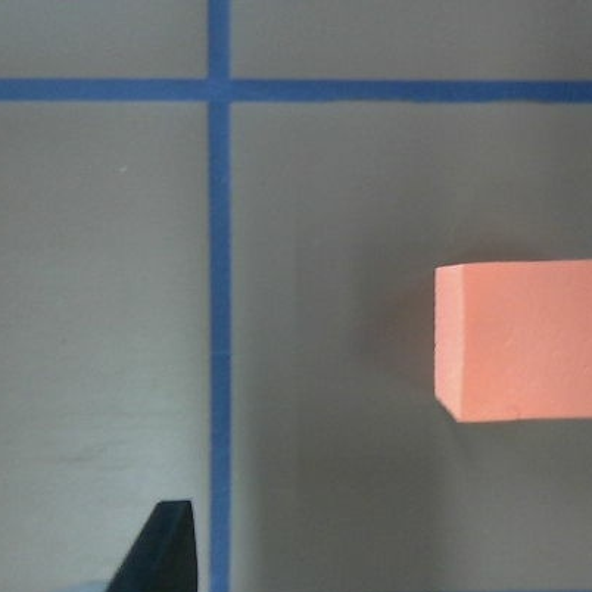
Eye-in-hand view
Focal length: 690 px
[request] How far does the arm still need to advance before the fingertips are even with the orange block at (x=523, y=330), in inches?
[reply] 4.4 in
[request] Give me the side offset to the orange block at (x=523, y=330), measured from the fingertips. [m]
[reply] right by 0.052 m
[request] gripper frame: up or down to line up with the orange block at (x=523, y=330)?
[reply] up
